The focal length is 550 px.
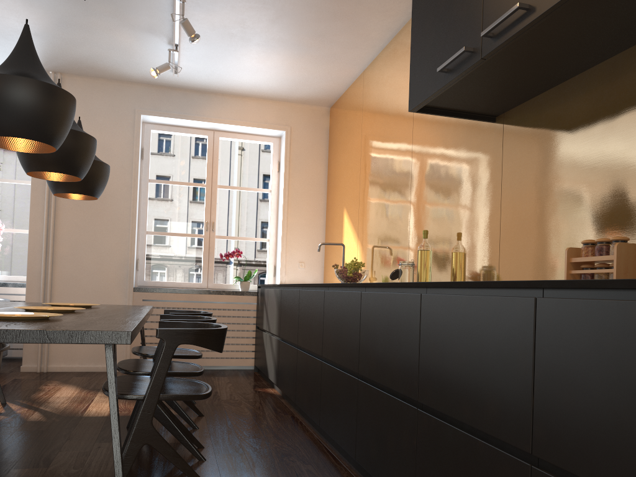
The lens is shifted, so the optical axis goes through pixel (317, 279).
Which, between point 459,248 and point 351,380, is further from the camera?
point 459,248

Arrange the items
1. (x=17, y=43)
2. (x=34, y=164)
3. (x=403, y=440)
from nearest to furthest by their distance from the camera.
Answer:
(x=403, y=440), (x=17, y=43), (x=34, y=164)

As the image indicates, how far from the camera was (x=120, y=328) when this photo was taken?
1993 millimetres

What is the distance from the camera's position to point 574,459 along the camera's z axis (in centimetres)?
118

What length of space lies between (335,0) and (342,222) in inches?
80.7

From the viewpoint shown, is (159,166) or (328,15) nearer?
(328,15)

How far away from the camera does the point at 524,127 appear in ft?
8.37

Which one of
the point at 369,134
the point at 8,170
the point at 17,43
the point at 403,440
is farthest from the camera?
the point at 8,170

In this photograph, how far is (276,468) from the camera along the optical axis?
2587mm

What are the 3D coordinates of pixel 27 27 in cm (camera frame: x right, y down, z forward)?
(-123, -107, 233)

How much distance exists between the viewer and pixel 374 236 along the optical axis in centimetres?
438

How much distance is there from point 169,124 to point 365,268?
265cm

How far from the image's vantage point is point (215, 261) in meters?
55.1

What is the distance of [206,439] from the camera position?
304 centimetres

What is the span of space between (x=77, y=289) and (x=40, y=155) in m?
2.60

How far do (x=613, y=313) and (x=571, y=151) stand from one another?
4.49ft

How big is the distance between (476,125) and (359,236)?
6.25 feet

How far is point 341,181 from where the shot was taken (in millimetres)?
5332

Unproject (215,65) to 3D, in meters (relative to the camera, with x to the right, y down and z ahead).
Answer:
(-0.90, -1.88, 4.82)

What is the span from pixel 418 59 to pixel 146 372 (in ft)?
6.61

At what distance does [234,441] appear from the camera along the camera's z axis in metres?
3.01

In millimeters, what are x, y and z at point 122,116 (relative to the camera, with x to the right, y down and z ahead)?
(-1883, -1575, 5295)

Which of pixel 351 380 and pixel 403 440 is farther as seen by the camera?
pixel 351 380
